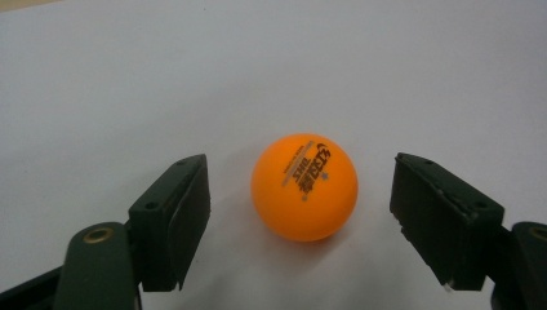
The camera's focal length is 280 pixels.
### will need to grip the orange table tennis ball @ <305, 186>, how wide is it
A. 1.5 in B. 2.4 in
A. 1.5 in

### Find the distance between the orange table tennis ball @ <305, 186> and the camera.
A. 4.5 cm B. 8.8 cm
B. 8.8 cm

